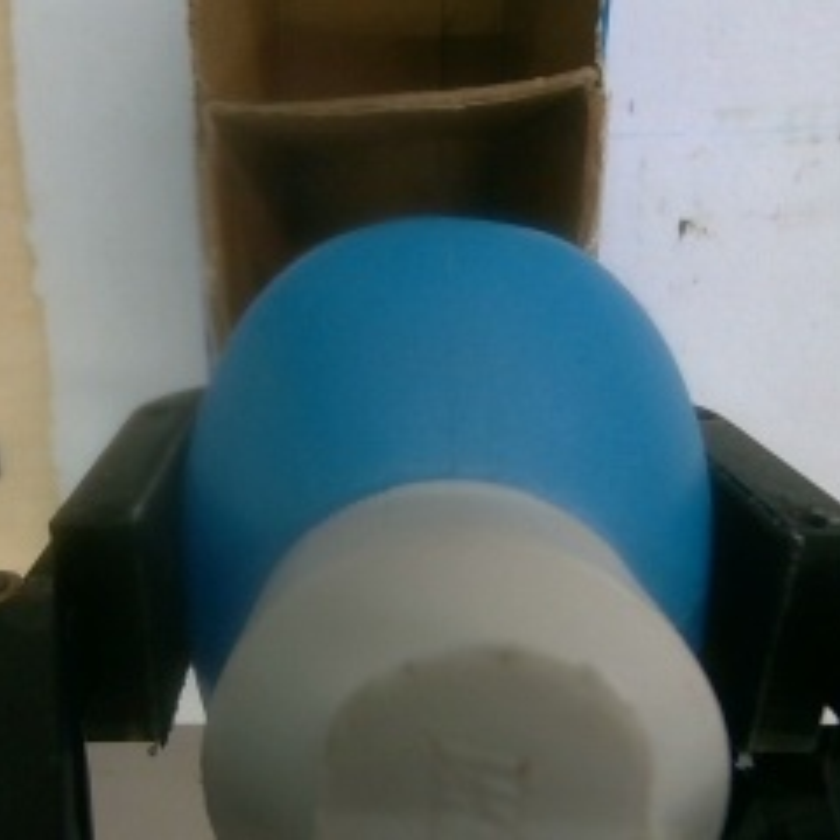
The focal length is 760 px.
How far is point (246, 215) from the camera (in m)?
0.23
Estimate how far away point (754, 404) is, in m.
0.36
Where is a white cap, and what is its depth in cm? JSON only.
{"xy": [467, 673], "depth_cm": 5.1}
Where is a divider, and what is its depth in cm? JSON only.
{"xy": [397, 113], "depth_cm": 19.7}
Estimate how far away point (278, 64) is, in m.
0.32
